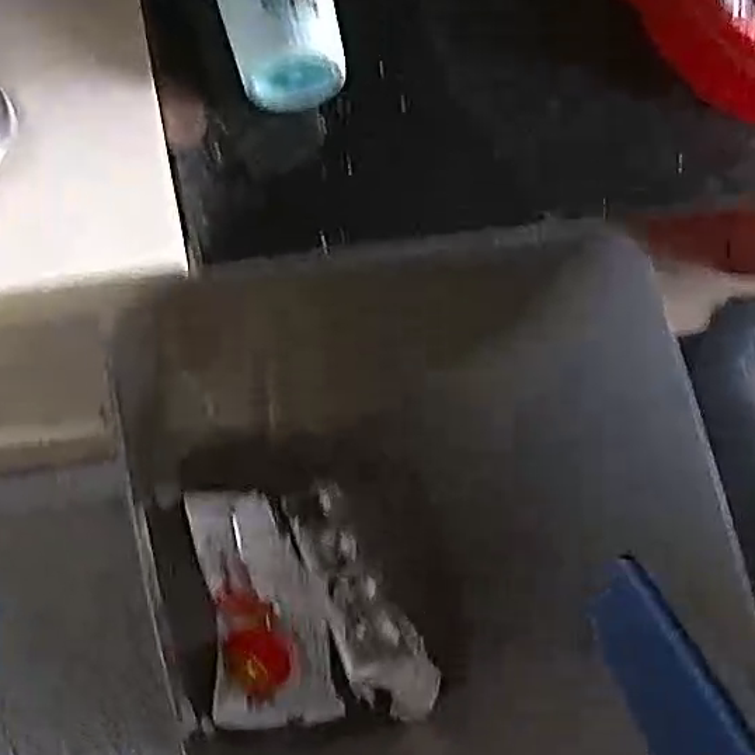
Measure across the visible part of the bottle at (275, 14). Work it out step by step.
True size ≈ 4.1 cm
Opposite edges: (222, 26), (334, 1)
Size in the image = sqrt((334 - 222)^2 + (26 - 1)^2) = 115 px
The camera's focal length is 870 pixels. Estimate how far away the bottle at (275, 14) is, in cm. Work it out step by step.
Distance = focal length * true size / size in the image = 870 * 4.1 / 115 = 31.0 cm
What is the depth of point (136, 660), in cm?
42.8
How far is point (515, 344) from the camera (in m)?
0.281
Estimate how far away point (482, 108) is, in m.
0.335
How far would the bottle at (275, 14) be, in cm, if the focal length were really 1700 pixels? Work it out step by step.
Distance = focal length * true size / size in the image = 1700 * 4.1 / 115 = 60.6 cm
